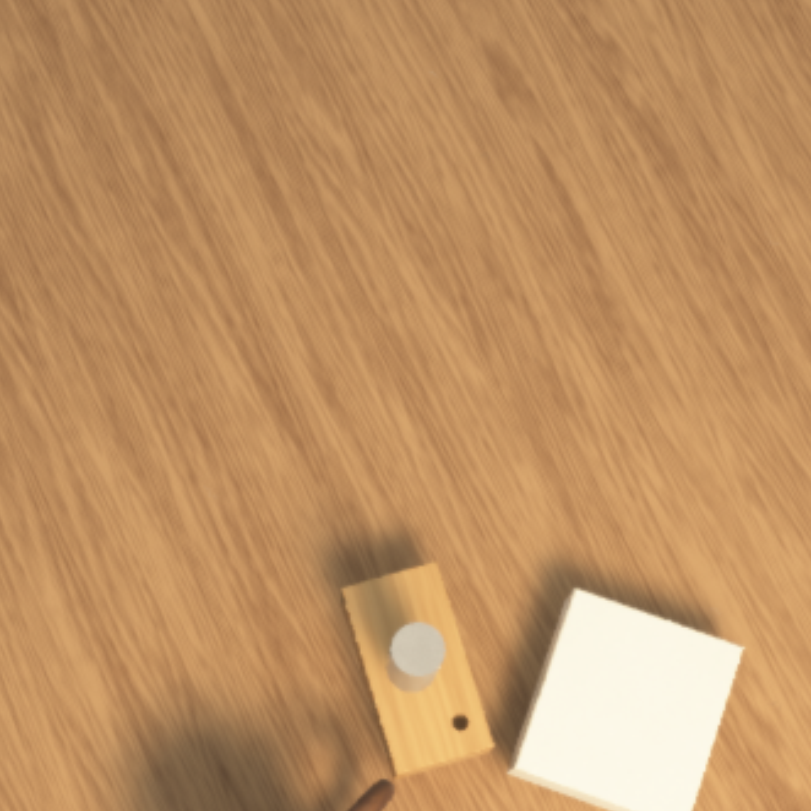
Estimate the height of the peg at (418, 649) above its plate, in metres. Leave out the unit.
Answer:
0.053
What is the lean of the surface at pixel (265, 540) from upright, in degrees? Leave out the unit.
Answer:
90
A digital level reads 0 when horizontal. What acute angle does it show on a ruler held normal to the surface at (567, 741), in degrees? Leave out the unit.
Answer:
90
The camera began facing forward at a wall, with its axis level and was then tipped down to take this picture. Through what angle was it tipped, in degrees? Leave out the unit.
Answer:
72
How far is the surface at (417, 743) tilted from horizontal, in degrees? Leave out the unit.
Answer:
0
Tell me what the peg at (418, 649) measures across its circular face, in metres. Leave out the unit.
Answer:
0.022
